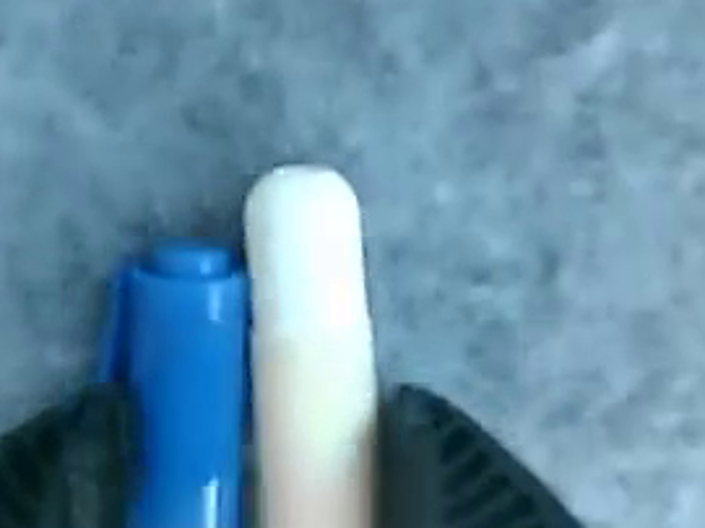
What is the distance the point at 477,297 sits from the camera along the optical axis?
0.124 meters

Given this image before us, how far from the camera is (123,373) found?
0.388ft

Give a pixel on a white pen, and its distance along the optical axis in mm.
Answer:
(308, 381), 115 mm

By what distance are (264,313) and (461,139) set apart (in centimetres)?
2.7

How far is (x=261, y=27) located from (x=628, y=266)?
0.149ft

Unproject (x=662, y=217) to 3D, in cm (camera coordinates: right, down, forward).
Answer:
(3.1, -0.5, 12.4)

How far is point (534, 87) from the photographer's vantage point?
119 mm

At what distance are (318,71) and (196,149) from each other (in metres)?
0.014

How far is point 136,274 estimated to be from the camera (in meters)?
0.114

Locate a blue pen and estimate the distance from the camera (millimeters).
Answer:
(186, 459), 113 millimeters

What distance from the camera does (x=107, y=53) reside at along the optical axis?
0.112 metres

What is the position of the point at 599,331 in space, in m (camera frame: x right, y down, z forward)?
(0.026, 0.007, 0.127)

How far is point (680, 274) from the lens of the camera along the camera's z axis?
0.126 metres

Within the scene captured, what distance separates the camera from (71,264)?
0.117 meters

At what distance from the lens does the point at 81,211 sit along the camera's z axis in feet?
0.380

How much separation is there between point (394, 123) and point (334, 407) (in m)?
0.029
